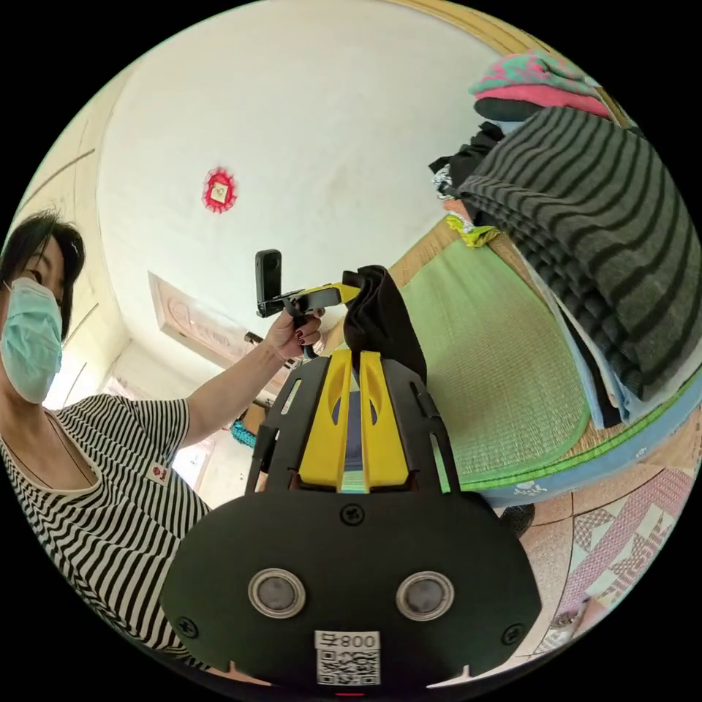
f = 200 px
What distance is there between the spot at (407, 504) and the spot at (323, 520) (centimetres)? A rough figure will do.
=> 2 cm
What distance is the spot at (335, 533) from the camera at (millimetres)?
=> 40 mm
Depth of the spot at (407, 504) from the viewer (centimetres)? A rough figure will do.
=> 5 cm
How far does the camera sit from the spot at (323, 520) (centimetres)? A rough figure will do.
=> 4 cm
